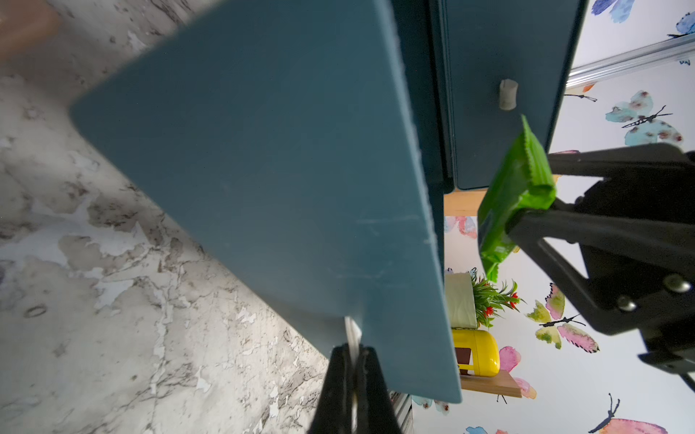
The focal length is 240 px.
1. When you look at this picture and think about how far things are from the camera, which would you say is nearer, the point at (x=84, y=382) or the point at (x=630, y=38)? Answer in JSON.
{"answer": "point at (x=84, y=382)"}
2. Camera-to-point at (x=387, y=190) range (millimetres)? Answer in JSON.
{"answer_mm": 49}
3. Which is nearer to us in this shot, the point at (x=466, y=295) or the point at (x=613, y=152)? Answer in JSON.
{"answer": "point at (x=613, y=152)"}
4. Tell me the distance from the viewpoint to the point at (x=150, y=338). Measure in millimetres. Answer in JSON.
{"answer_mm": 122}
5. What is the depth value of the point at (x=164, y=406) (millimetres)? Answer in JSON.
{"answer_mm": 124}
